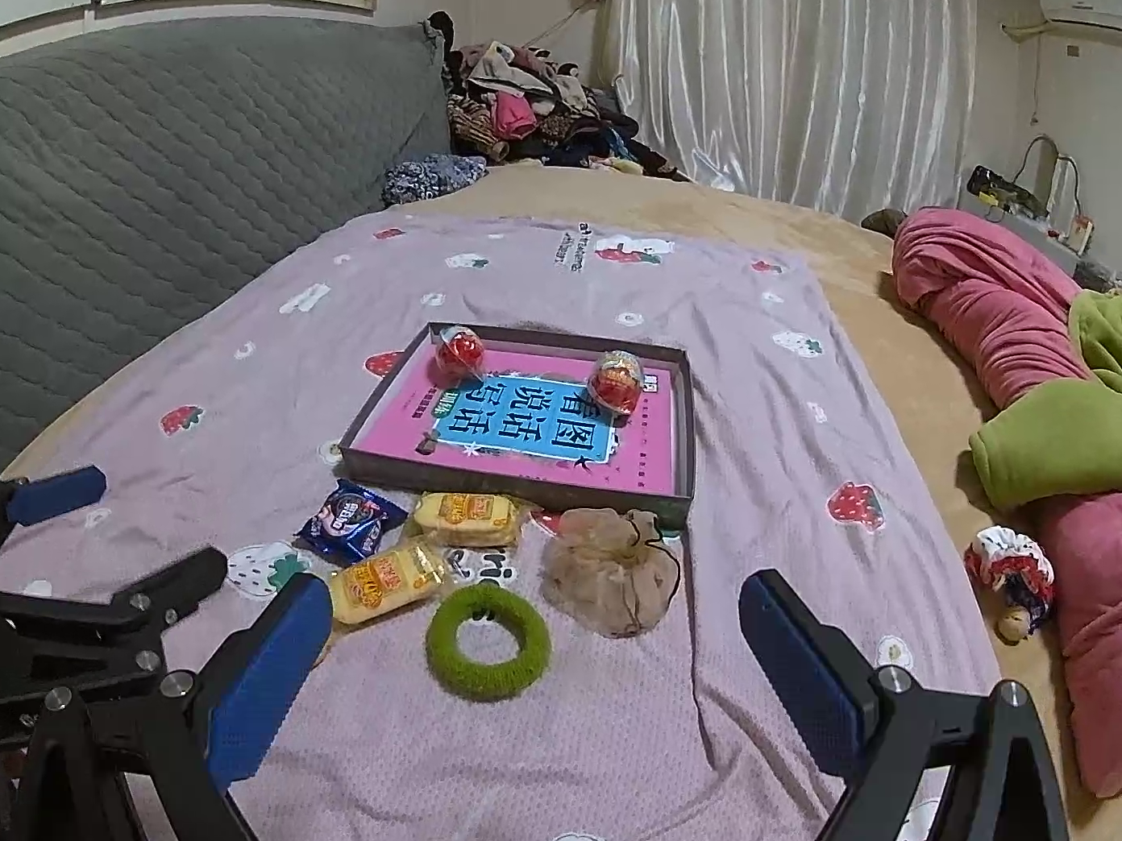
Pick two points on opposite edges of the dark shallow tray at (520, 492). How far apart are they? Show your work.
Actual size ≈ 32.0 cm
Edge pixels: (371, 394), (694, 442)
Size in the image = √((694 - 371)² + (442 - 394)²) = 327 px
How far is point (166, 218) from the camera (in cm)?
60.3
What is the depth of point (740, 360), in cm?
56.5
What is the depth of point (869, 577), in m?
0.321
